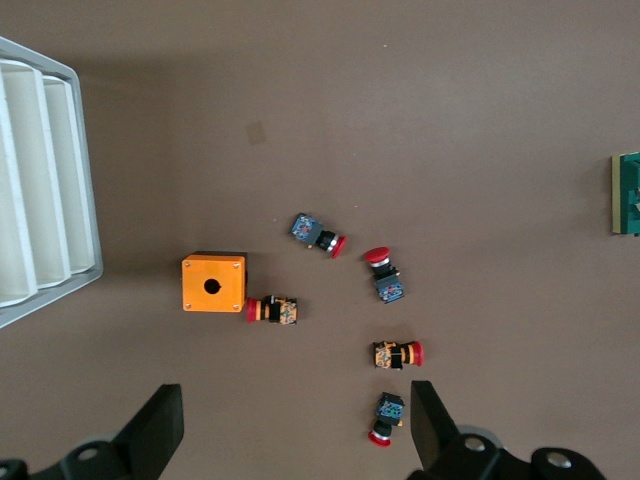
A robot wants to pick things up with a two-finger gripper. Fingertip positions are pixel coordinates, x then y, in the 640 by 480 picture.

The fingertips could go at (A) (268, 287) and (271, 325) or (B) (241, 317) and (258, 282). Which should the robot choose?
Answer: A

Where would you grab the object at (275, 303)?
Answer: [[270, 323], [275, 288]]

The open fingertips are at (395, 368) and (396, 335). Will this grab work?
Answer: Yes

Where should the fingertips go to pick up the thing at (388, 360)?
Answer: [[372, 365], [421, 338]]

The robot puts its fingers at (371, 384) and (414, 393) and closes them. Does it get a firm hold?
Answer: No

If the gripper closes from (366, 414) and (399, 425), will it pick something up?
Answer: Yes

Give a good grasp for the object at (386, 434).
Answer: [[361, 410], [406, 422]]

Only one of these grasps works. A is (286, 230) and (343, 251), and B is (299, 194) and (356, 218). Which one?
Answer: A

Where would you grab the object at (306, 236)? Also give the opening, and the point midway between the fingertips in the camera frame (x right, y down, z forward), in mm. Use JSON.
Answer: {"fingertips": [[309, 250], [326, 218]], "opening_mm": 53, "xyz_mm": [-8, -14, 568]}

